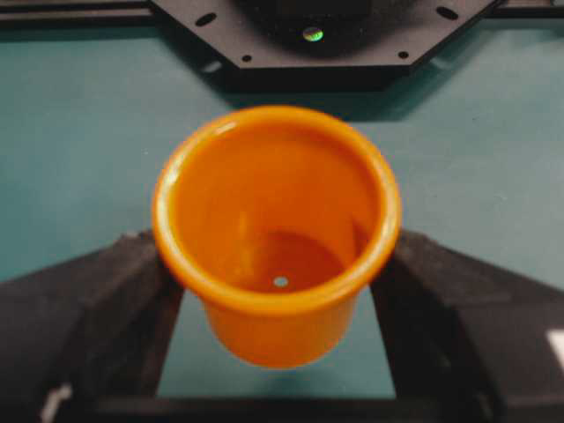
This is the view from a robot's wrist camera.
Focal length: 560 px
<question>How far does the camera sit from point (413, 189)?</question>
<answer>19.6 centimetres, roughly.</answer>
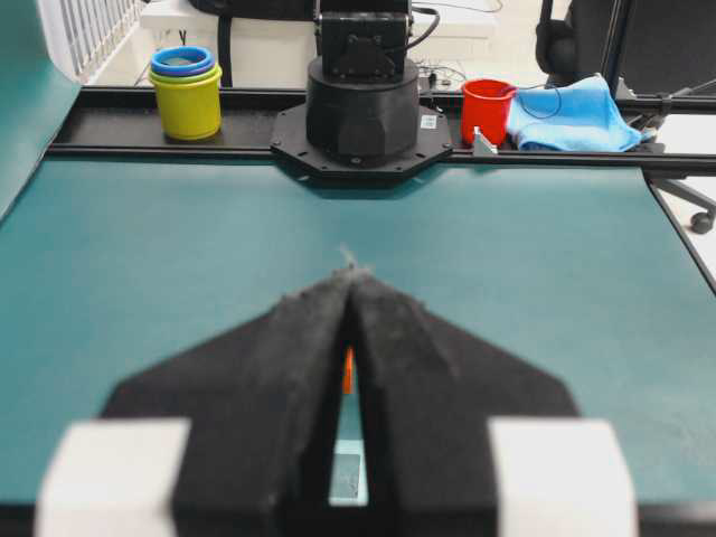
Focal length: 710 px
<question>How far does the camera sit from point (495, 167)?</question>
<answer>66.6 centimetres, roughly.</answer>
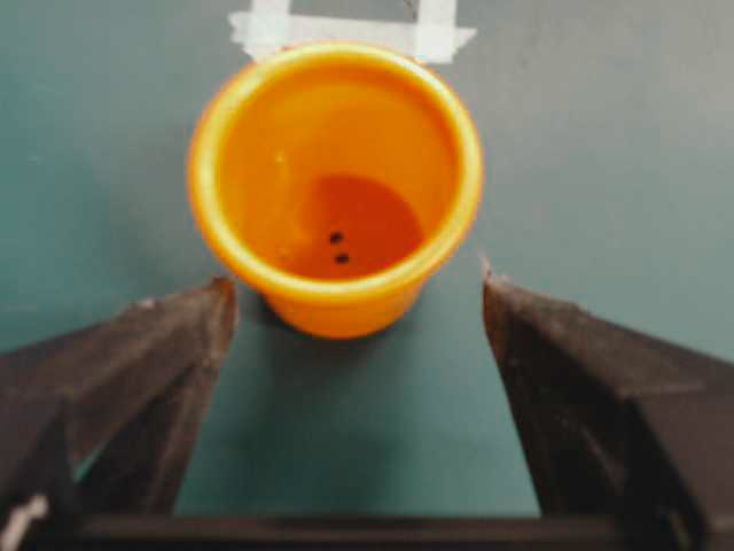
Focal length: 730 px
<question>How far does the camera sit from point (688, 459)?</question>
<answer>7.0 centimetres, roughly.</answer>
